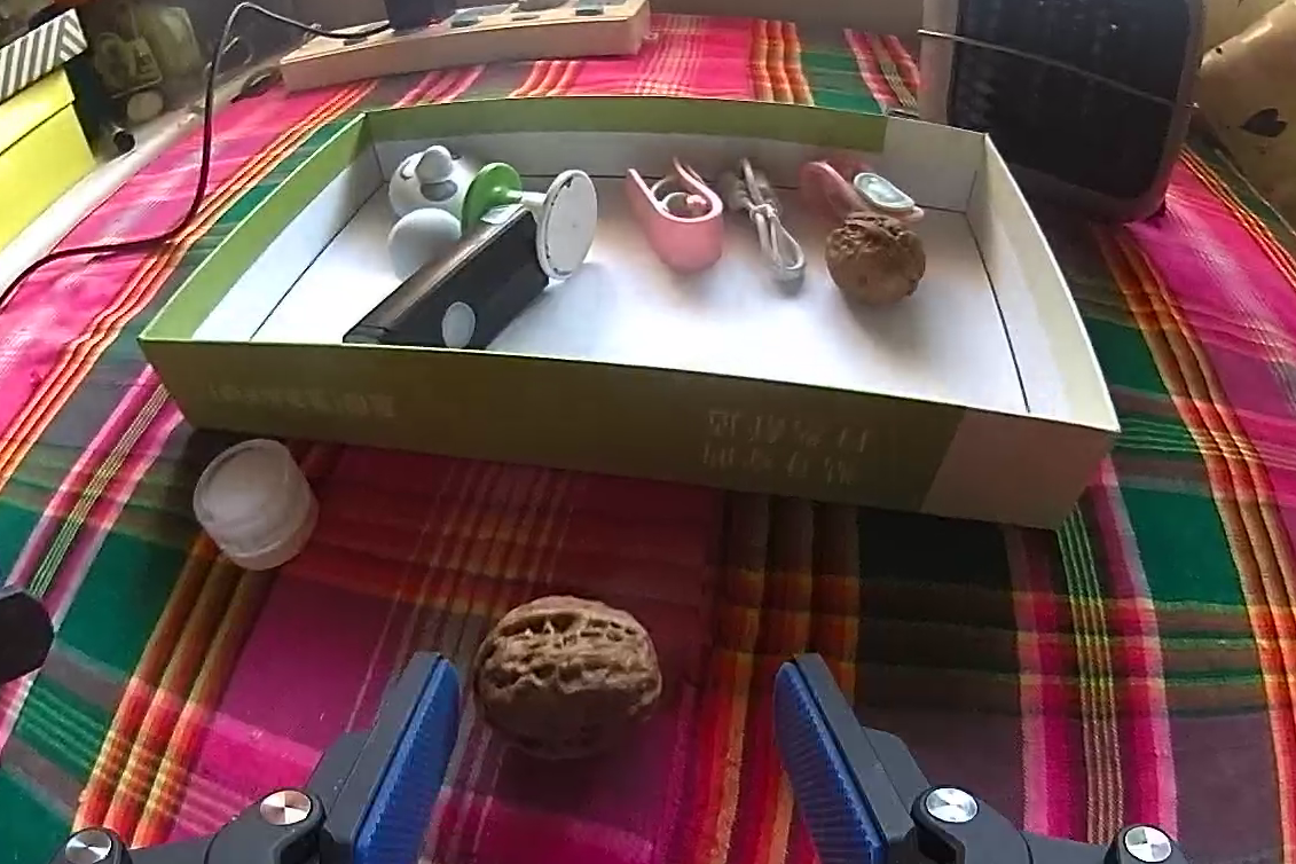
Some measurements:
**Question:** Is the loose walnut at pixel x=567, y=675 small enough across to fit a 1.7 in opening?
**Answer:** Yes.

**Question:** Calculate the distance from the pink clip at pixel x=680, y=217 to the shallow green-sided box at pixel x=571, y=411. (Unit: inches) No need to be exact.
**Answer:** 4 in.

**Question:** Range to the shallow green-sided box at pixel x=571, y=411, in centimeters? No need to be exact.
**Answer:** 15 cm.

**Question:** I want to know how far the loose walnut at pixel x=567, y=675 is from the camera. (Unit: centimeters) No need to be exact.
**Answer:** 11 cm.

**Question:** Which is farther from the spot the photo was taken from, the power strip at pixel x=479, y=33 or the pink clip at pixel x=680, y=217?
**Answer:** The power strip.

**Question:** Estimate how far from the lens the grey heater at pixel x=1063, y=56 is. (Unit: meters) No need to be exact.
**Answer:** 0.19 m.

